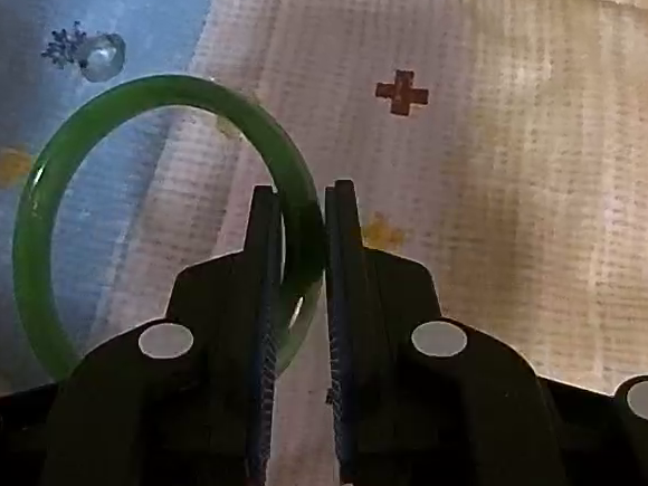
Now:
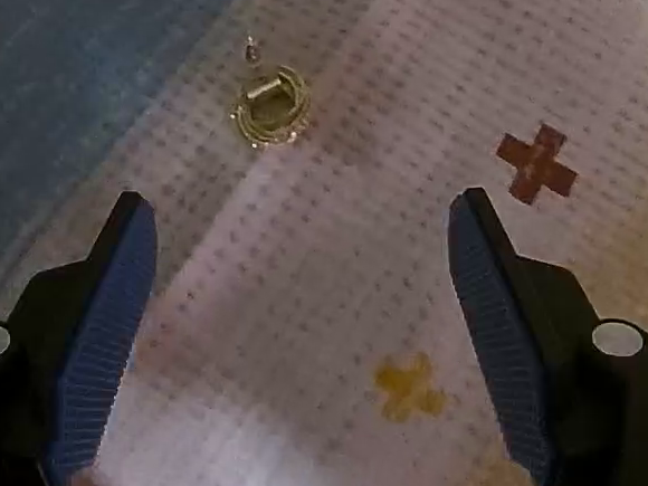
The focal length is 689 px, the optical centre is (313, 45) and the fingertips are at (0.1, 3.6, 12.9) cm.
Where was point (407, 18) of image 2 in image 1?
[295, 40]
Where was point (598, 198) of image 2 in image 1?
[445, 98]
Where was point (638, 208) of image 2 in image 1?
[473, 95]
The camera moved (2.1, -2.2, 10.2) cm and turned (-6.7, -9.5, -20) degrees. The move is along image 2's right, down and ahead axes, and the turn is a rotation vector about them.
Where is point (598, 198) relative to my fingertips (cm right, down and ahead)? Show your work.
Match in image 1: (445, 98)
Lens distortion: too large to triangulate
Depth by eye ~ 14.7 cm
Right of the camera ~ 6.6 cm
Down from the camera ~ 3.5 cm
Offset = (right, down, depth) - fingertips = (6.6, 3.5, 14.7) - (0.1, 3.6, 12.9) = (6.5, -0.1, 1.8) cm
Would closing now pinch that exact spot? no
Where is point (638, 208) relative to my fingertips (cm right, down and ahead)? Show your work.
Match in image 1: (473, 95)
Lens distortion: too large to triangulate
Depth by eye ~ 14.5 cm
Right of the camera ~ 7.6 cm
Down from the camera ~ 3.8 cm
Offset = (right, down, depth) - fingertips = (7.6, 3.8, 14.5) - (0.1, 3.6, 12.9) = (7.5, 0.2, 1.6) cm
Would closing now pinch that exact spot? no
